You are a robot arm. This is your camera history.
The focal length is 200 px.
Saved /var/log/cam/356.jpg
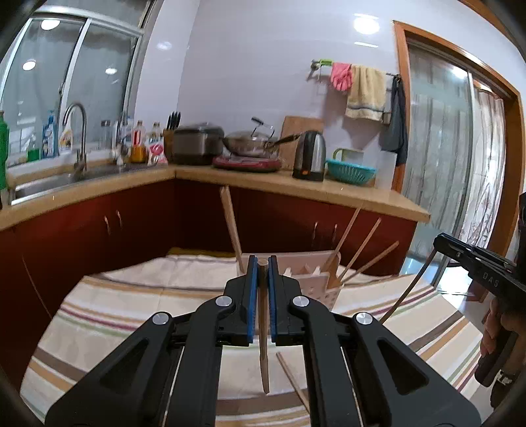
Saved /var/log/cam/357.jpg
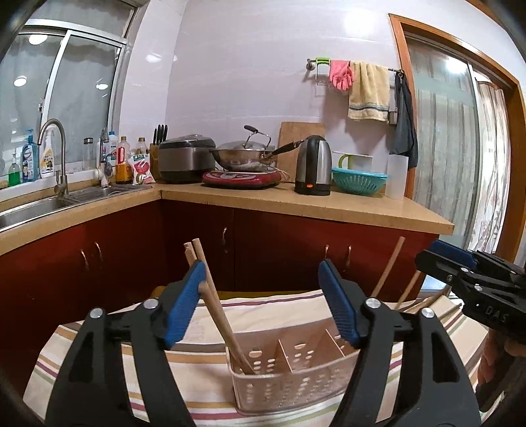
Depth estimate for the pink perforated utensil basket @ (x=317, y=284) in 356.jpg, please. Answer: 291 millimeters
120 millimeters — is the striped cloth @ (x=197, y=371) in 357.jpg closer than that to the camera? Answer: no
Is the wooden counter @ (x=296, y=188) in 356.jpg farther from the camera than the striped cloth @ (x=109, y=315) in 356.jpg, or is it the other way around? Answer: the wooden counter
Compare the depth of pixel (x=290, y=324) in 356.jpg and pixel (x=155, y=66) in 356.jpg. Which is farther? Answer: pixel (x=155, y=66) in 356.jpg
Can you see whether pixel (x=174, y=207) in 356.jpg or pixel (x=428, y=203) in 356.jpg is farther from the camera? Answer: pixel (x=428, y=203) in 356.jpg
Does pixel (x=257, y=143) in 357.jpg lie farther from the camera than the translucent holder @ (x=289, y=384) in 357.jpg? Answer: yes
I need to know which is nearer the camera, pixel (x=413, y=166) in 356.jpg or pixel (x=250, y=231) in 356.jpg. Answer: pixel (x=250, y=231) in 356.jpg
